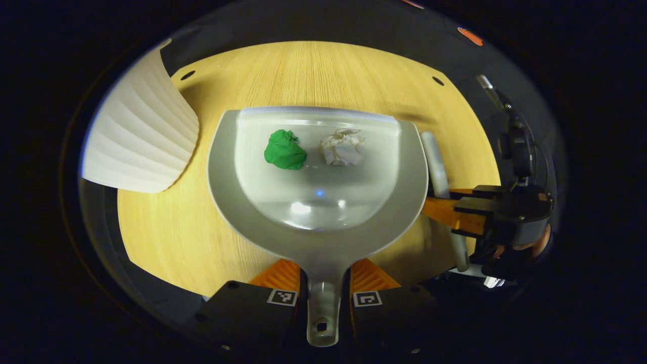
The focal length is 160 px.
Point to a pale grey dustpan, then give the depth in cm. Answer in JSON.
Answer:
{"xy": [318, 237], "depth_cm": 14.6}

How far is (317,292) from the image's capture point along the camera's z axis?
91mm

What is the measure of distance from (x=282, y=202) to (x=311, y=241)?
54 mm

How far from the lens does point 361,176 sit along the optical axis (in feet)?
0.565

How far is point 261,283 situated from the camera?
81 mm

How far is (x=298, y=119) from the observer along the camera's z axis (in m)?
0.166

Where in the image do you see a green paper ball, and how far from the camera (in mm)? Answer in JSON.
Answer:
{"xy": [284, 150], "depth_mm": 157}

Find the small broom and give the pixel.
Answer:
(438, 172)

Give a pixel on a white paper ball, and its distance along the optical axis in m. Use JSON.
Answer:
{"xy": [343, 147], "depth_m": 0.166}

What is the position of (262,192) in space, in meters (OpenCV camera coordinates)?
(-0.063, 0.009, 0.161)

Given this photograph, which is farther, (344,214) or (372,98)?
(372,98)

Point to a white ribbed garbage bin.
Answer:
(141, 136)

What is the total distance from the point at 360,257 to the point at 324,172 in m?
0.102

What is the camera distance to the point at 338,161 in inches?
6.58

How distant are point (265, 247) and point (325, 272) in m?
0.051

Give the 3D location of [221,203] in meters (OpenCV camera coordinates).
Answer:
(-0.088, 0.018, 0.120)

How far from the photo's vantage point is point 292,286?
0.266 ft

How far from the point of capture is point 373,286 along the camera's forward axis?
0.079 meters

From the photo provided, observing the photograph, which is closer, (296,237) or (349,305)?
(349,305)

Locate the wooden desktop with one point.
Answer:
(323, 71)

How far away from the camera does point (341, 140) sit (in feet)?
0.546

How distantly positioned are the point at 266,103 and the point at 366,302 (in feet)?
0.988
